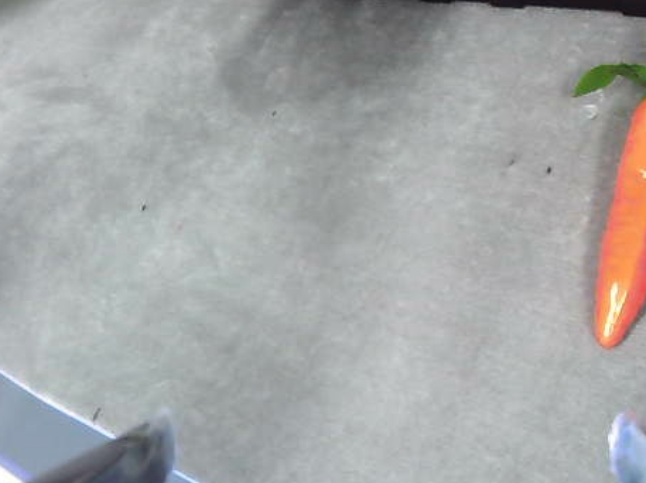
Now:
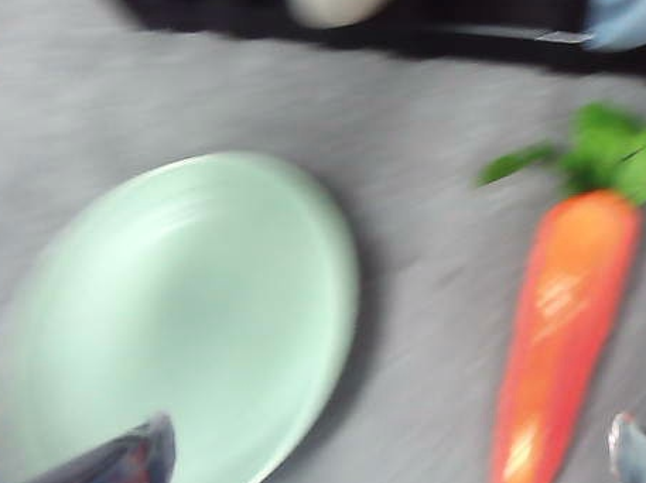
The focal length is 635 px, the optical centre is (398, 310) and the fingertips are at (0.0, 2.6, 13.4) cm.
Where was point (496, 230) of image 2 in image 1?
[586, 135]
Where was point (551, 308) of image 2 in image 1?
[641, 176]
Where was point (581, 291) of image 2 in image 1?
out of view
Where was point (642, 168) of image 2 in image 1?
out of view
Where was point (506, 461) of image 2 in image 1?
[605, 293]
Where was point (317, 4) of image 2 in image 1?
out of view
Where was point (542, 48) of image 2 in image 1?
out of view
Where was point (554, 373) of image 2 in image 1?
[643, 226]
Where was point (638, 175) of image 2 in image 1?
out of view
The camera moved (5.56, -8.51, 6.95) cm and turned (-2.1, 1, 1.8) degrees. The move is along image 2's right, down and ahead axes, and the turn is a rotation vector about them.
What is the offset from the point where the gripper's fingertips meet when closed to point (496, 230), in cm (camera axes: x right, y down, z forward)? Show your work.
Match in image 1: (586, 135)
Lens distortion: small
Without the rotation = (586, 135) rotated by (2.1, -1, -1.8) degrees = (570, 105)
Disparity in y = 105 − 230 = -125 px
Pixels from centre = 105 − 310 = -205 px
Depth = (focal length × move down − pixels from centre × move ahead) / disparity = (635 × (-8.51) − (-205) × 6.95) / (-125) = (-5403.85 − (-1424.75)) / (-125) = -3979.1 / (-125) = 31.8 cm
Right of the camera = (x − centre x) × depth / focal length = (496 − 398) × 31.8 / 635 = 4.9 cm
Down from the camera = (y − centre y) × depth / focal length = (230 − 310) × 31.8 / 635 = -4.0 cm
From the fingertips = (right, down, depth) − fingertips = (4.9, -4.0, 31.8) − (0.0, 2.6, 13.4) = (4.9, -6.6, 18.4) cm
Would closing now pinch that exact spot? no
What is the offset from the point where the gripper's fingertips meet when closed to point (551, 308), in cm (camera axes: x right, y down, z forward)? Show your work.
Match in image 1: (641, 176)
Lens distortion: small
Without the rotation = (641, 176) rotated by (2.1, -1, -1.8) degrees = (626, 145)
Disparity in y = 145 − 308 = -163 px
Pixels from centre = 145 − 310 = -165 px
Depth = (focal length × move down − pixels from centre × move ahead) / disparity = (635 × (-8.51) − (-165) × 6.95) / (-163) = (-5403.85 − (-1146.75)) / (-163) = -4257.1 / (-163) = 26.1 cm
Right of the camera = (x − centre x) × depth / focal length = (551 − 398) × 26.1 / 635 = 6.3 cm
Down from the camera = (y − centre y) × depth / focal length = (308 − 310) × 26.1 / 635 = -0.1 cm
From the fingertips = (right, down, depth) − fingertips = (6.3, -0.1, 26.1) − (0.0, 2.6, 13.4) = (6.3, -2.7, 12.7) cm
Would closing now pinch that exact spot? no
